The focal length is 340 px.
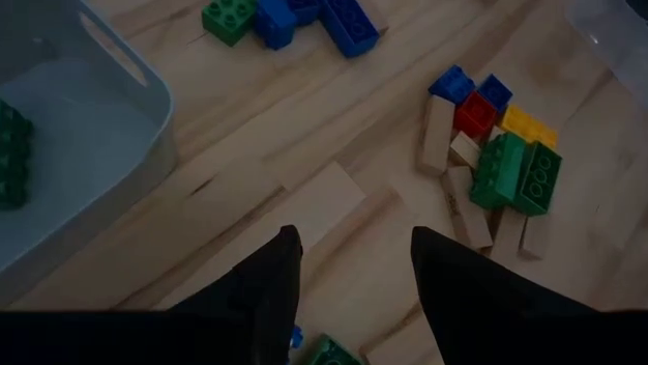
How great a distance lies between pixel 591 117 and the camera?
39.6cm

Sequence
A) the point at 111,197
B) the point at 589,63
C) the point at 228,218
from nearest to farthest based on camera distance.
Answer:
1. the point at 111,197
2. the point at 228,218
3. the point at 589,63

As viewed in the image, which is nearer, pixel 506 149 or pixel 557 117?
pixel 506 149

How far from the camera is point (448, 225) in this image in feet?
0.999

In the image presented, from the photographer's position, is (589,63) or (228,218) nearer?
(228,218)

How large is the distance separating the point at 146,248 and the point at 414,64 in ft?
0.982

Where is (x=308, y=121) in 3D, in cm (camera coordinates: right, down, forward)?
(-1.3, -5.4, 29.9)

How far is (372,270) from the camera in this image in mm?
275

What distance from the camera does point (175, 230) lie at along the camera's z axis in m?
0.246

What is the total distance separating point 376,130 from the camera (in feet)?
1.029

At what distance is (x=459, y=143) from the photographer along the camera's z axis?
31.6 cm

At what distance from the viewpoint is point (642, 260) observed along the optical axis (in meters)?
0.352

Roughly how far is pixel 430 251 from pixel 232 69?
0.259 metres

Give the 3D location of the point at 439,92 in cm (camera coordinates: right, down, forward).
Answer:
(11.5, -8.9, 33.2)

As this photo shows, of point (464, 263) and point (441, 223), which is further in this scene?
point (441, 223)

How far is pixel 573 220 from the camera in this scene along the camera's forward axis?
0.344 meters

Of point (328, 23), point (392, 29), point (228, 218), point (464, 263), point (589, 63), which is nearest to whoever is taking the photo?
point (464, 263)

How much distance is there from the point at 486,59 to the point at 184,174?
343 millimetres

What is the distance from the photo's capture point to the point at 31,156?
0.233 meters

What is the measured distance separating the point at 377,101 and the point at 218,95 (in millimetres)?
145

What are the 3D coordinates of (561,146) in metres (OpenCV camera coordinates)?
(0.267, -0.040, 0.369)

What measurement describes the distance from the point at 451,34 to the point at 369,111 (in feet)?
0.502

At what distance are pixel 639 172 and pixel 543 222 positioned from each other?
0.617 ft
